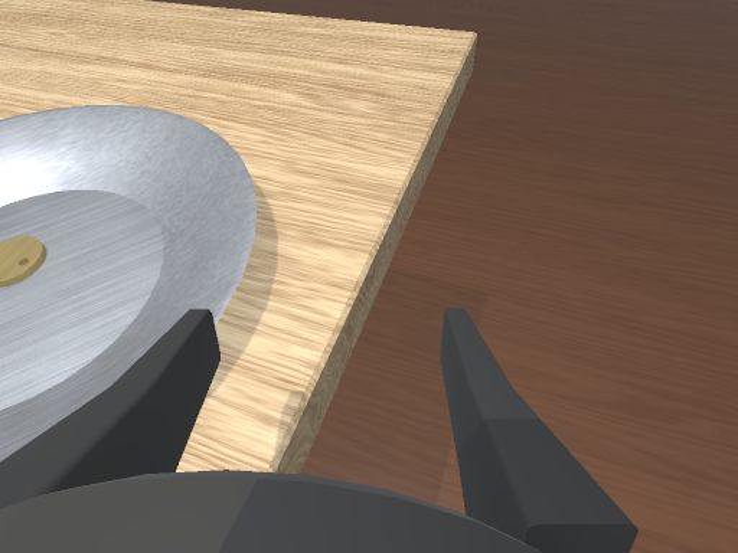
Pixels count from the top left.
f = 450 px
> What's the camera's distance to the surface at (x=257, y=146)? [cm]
23.9 cm
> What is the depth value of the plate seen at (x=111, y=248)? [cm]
19.0 cm
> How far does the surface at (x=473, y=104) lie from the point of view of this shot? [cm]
164.9 cm
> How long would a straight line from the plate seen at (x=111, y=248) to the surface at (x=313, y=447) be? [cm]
79.0 cm
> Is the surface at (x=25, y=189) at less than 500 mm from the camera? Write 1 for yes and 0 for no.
1
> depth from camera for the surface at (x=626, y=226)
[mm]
1227 mm
